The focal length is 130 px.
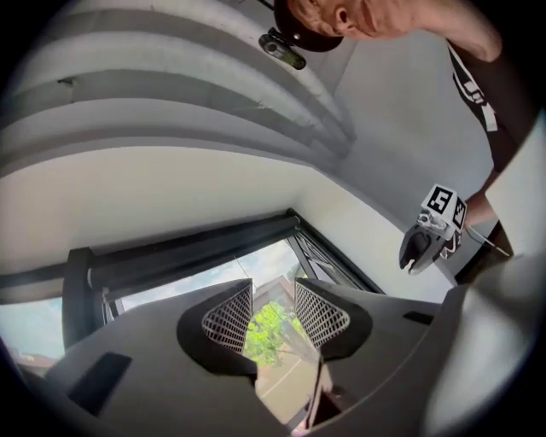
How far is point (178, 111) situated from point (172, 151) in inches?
9.72

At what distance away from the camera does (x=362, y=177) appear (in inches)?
47.67

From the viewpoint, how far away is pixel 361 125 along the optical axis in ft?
3.47

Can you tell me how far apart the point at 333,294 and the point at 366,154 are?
62.78 inches

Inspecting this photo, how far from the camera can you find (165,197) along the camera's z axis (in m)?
0.24

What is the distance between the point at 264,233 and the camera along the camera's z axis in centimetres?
50.2

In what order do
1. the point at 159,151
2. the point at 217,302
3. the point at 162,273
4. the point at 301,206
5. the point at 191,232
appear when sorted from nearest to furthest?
the point at 217,302 → the point at 159,151 → the point at 162,273 → the point at 191,232 → the point at 301,206

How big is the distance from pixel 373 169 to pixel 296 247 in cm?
121.3

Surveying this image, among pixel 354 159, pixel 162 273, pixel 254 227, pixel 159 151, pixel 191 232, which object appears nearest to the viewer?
pixel 159 151

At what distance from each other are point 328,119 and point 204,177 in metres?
0.94

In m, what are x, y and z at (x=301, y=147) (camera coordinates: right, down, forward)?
(0.193, -0.466, 0.782)

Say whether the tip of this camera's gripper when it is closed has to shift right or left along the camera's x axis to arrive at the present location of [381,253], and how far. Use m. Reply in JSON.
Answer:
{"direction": "right", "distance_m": 0.465}

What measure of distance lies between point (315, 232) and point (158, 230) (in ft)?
2.12

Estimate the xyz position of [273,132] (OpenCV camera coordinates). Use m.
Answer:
(0.005, -0.426, 0.580)

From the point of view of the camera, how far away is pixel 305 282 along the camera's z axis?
0.09 meters

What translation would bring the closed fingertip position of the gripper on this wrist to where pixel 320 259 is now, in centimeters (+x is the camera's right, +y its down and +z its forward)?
(24.0, 16.2, 51.8)

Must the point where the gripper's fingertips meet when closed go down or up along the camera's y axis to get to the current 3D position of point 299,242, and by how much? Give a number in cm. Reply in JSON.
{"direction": "down", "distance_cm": 8.7}

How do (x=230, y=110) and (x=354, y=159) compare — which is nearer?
(x=230, y=110)

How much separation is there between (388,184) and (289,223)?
3.999 ft

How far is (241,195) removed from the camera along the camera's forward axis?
0.41 metres

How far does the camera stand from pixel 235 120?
0.43m

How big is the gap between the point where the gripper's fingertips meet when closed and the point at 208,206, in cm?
31.3

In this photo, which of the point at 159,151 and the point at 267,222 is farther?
the point at 267,222

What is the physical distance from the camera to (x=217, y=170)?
29.3 centimetres

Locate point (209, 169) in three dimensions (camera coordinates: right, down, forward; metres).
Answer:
(-0.149, -0.114, 0.277)

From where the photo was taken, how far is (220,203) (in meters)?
0.37
